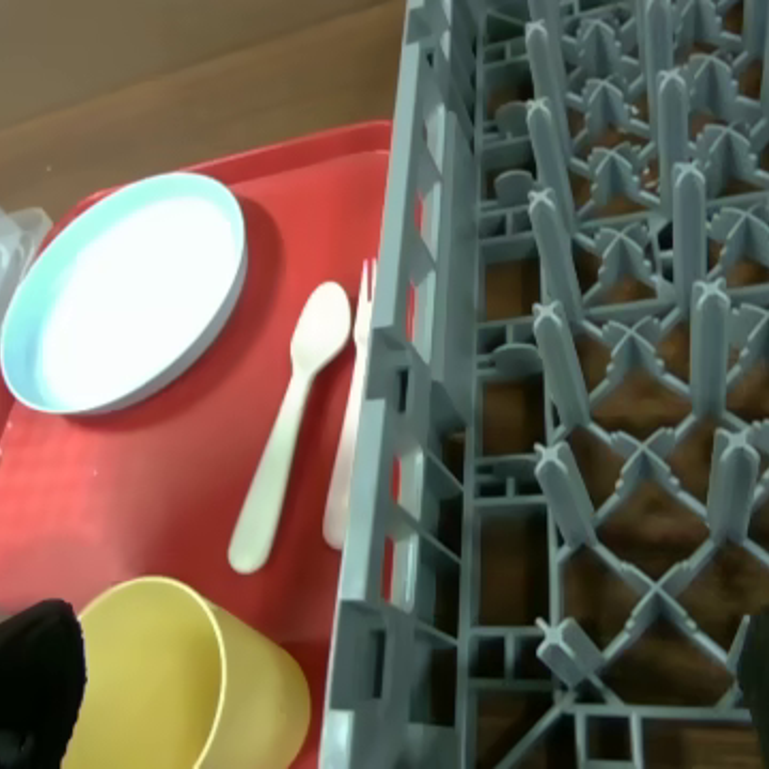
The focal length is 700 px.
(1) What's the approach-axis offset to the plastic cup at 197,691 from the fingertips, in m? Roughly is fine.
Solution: 0.13m
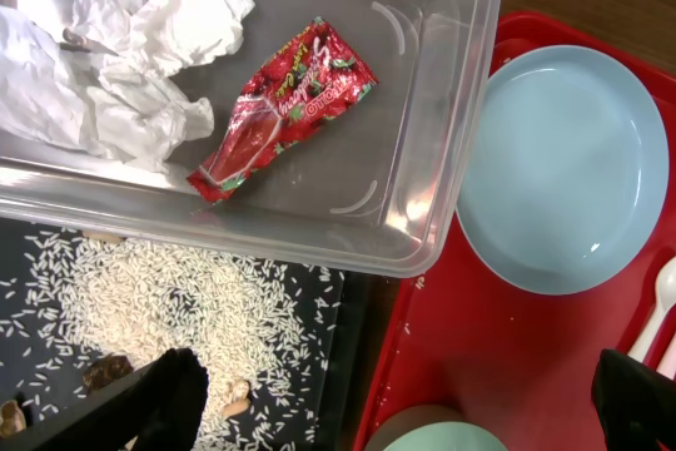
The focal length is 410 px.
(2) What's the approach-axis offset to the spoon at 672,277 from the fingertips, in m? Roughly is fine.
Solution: 0.23m
